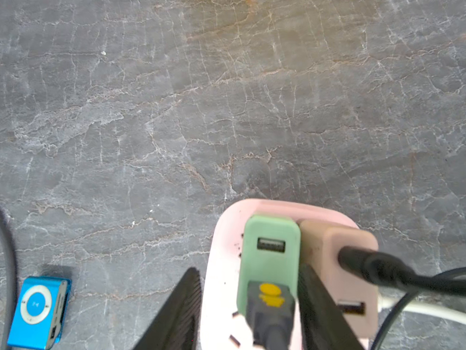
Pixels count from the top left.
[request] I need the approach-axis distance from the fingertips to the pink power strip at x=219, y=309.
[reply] 2.3 cm.
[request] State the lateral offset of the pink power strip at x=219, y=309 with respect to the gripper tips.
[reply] 1.5 cm left.
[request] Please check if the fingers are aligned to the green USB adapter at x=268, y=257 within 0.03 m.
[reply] Yes.
